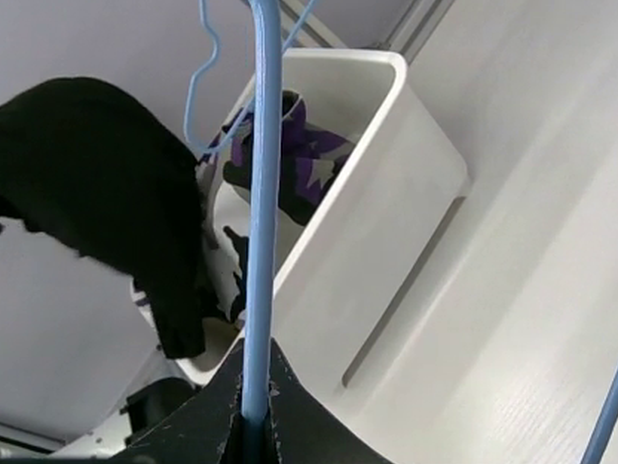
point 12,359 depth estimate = 805 mm.
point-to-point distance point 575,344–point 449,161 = 208 mm.
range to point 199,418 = 89 mm.
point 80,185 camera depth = 490 mm.
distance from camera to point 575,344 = 470 mm.
